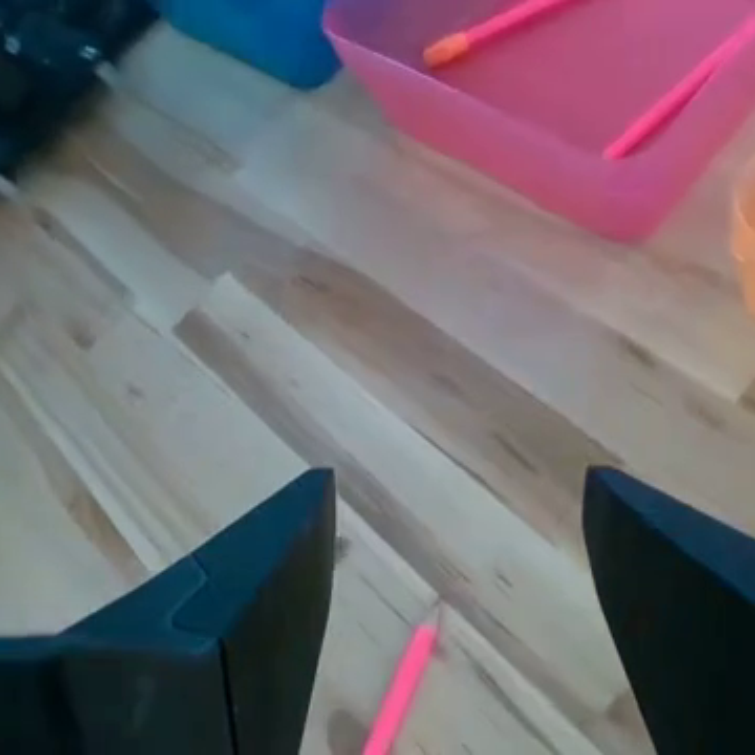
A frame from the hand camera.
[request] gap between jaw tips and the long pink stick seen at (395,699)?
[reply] About 18.5 centimeters
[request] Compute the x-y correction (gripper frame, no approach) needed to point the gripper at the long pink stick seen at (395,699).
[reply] 1.4 centimeters to the left, 15.2 centimeters down
